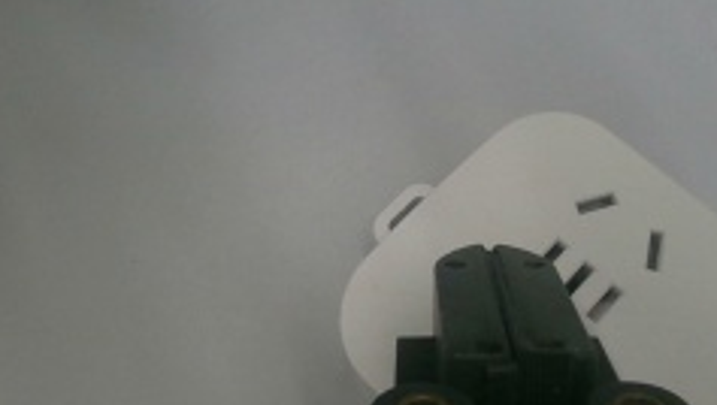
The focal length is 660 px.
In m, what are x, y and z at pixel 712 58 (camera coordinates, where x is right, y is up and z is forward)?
(0.093, 0.038, 0.169)

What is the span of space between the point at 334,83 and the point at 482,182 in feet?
0.21

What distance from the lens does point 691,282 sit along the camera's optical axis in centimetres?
11.3

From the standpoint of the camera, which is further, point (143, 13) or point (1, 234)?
point (143, 13)

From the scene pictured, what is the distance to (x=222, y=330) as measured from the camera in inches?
5.90

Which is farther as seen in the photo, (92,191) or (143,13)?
(143,13)

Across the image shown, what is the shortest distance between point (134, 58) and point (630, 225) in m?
0.13

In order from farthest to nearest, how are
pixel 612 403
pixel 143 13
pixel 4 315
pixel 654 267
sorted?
pixel 143 13, pixel 4 315, pixel 654 267, pixel 612 403

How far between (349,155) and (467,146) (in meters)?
0.03

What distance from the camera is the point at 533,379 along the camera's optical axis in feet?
0.23

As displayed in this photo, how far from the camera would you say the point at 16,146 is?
17.4cm

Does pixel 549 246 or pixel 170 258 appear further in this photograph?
pixel 170 258

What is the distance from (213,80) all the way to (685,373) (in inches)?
5.20

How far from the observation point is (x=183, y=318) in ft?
0.50

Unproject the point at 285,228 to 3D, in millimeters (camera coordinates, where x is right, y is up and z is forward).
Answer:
(-17, -6, 159)

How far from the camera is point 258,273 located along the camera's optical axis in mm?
155

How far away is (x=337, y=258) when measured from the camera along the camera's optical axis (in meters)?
0.15

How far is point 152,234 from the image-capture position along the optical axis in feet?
0.53

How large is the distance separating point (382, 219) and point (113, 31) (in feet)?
0.30

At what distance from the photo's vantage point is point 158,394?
0.14 m

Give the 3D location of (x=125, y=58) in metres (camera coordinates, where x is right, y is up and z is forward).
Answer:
(-0.061, 0.037, 0.182)

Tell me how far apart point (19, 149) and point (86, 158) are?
0.057 ft

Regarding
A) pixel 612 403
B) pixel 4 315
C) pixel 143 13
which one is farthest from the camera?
pixel 143 13
